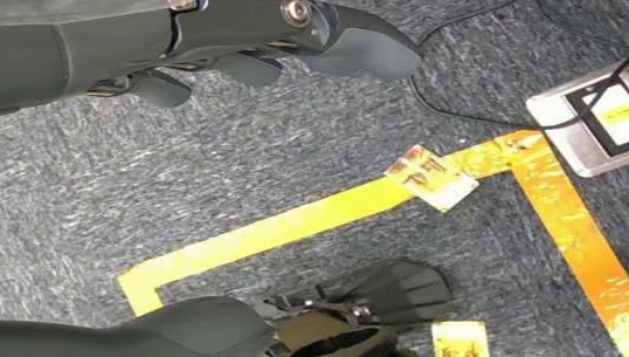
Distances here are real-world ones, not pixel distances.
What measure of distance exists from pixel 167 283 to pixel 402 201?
0.286 meters

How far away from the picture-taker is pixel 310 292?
589 mm

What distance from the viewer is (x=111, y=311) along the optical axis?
586 millimetres

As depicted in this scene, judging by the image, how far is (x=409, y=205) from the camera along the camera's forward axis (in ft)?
1.844

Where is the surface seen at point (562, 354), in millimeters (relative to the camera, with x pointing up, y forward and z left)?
(-208, 622, -292)

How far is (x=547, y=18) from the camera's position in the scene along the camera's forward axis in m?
0.502

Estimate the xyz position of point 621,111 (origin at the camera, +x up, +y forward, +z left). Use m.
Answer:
(0.065, 0.536, -0.302)

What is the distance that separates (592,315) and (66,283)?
2.025 feet

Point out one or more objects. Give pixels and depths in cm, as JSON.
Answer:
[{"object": "floor socket", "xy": [610, 118], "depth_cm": 53.8}]

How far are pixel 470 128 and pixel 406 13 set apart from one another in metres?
0.134

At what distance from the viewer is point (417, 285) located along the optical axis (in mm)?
587

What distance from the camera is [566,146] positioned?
1.790ft

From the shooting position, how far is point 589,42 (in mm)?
515

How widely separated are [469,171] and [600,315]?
239 millimetres

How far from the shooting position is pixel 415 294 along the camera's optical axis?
591mm
